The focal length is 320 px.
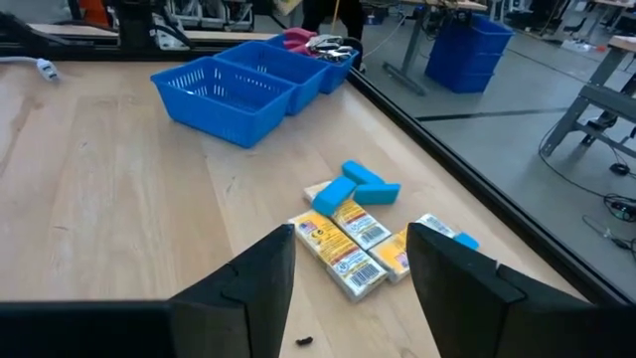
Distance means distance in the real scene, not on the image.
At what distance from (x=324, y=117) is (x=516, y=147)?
2.44 metres

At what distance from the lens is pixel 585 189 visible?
2.10 meters

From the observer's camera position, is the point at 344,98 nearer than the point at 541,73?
Yes

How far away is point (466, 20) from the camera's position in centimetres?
283.1

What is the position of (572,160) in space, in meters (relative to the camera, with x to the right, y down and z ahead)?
(1.921, -0.148, 2.400)

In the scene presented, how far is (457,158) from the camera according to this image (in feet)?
1.42

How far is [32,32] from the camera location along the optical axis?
485mm

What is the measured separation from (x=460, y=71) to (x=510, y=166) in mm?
1256

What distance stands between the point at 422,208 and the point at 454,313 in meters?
0.30

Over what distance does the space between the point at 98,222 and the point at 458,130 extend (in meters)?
2.60

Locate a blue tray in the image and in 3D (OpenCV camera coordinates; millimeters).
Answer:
(228, 94), at (-140, -130, 488)

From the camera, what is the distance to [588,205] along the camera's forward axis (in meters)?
1.96

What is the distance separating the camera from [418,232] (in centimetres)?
9.6

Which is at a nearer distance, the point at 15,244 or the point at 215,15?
the point at 15,244

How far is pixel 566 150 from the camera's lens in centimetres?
251.6

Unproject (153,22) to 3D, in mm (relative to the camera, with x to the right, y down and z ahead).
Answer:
(-290, -275, 552)

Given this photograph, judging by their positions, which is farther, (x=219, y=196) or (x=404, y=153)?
(x=404, y=153)

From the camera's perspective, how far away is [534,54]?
186.67 inches
